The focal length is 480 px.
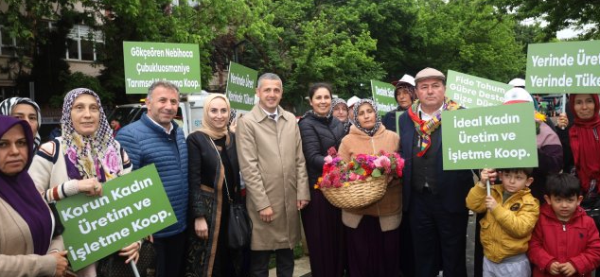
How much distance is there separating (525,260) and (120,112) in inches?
380

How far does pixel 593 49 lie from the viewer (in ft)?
14.1

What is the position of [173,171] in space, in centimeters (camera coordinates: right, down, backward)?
(-98, 26, -376)

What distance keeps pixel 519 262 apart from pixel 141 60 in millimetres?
4721

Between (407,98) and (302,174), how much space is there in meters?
2.48

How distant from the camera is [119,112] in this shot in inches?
441

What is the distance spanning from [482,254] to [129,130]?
10.1 ft

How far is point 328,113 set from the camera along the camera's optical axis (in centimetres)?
481

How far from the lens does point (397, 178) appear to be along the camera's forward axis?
4.24 metres

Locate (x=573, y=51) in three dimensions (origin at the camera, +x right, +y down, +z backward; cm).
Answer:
(248, -79, -435)

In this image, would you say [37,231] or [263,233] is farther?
[263,233]

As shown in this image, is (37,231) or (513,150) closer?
(37,231)

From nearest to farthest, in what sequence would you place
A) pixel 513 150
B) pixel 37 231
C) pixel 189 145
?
pixel 37 231
pixel 513 150
pixel 189 145

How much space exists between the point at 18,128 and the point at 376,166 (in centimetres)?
242

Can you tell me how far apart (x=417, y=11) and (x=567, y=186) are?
26.0 metres

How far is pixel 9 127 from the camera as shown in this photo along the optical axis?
94.1 inches

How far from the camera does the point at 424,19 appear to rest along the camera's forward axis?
31.5m

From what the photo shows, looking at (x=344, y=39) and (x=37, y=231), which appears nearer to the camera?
(x=37, y=231)

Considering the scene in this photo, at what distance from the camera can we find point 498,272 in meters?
3.62

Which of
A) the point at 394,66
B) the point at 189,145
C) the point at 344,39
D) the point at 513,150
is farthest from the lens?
the point at 394,66

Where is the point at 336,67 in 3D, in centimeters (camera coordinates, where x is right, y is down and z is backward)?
(166, -323, -2201)

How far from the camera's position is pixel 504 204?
356 cm

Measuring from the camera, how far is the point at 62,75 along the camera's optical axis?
16138 millimetres
